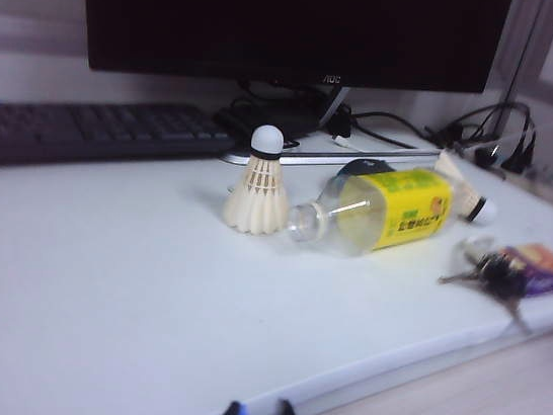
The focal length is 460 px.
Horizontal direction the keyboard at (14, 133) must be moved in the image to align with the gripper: right.
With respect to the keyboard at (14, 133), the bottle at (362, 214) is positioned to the right in the frame.
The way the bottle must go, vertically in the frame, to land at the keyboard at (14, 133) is up.
